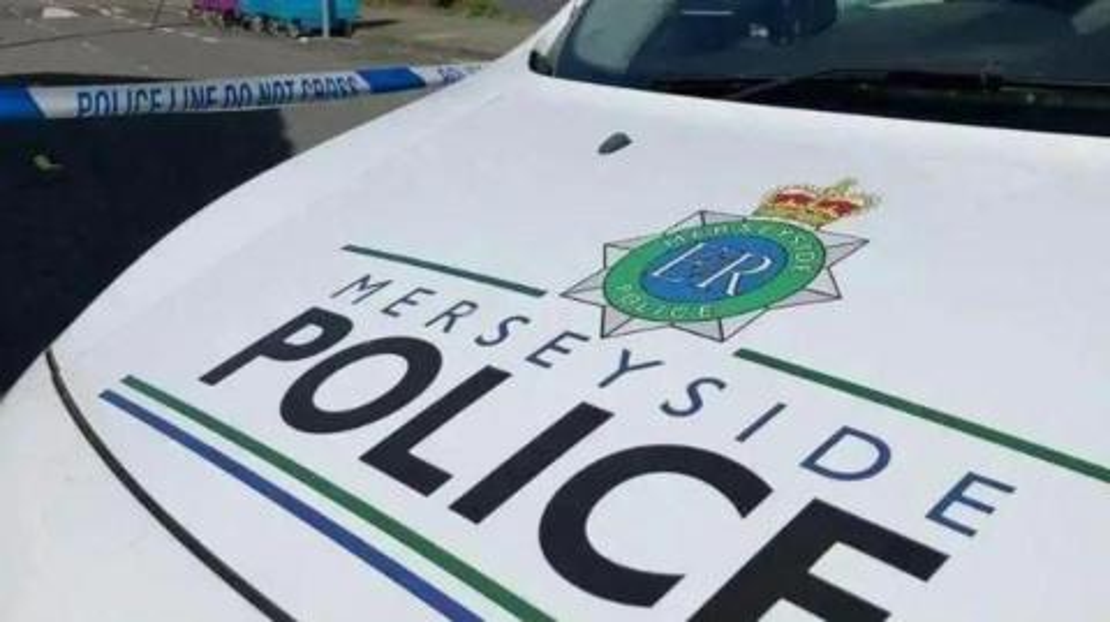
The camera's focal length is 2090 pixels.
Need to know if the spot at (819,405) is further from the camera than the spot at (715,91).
no
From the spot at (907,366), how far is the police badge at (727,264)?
around 23 centimetres
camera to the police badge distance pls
around 172 centimetres
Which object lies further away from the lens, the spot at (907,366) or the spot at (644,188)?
the spot at (644,188)
